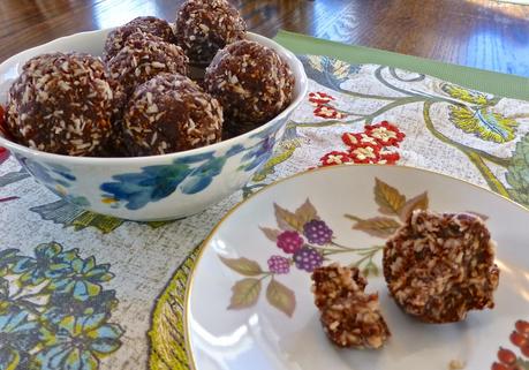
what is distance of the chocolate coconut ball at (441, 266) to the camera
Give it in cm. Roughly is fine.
26
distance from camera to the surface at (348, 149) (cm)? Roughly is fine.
36
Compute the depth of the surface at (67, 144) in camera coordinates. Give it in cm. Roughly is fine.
27
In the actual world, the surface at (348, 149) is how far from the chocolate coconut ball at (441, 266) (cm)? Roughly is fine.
12
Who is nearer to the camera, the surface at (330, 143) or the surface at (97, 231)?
surface at (97, 231)
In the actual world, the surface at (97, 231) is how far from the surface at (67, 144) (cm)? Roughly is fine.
5
